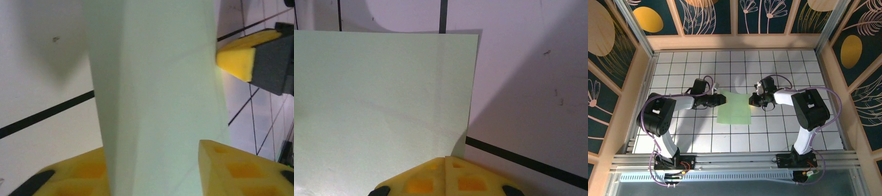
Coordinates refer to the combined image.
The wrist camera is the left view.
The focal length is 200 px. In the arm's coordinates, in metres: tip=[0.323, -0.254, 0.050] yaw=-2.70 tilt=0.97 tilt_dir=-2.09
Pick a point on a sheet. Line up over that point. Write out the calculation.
Sheet: at (154, 79)
Where the gripper would land: (114, 134)
Error right in the image ~ 0.032 m
Error up in the image ~ 0.033 m
Image right, in the arm's axes = (cos(yaw), sin(yaw)) = (cos(-2.70), sin(-2.70)) = (-0.904, -0.427)
Image up, in the arm's axes = (-sin(yaw), cos(yaw)) = (0.427, -0.904)
Move = error right * image right + error up * image up = 0.032 * (-0.904, -0.427) + 0.033 * (0.427, -0.904) = (-0.015, -0.043) m
New position = tip + move = (0.323, -0.254) + (-0.015, -0.043) = (0.308, -0.297) m
Distance to move = sqrt((-0.015)**2 + (-0.043)**2) = 0.046 m
Lined up before the move (within 0.02 m)? 0.046 >= 0.02, so no
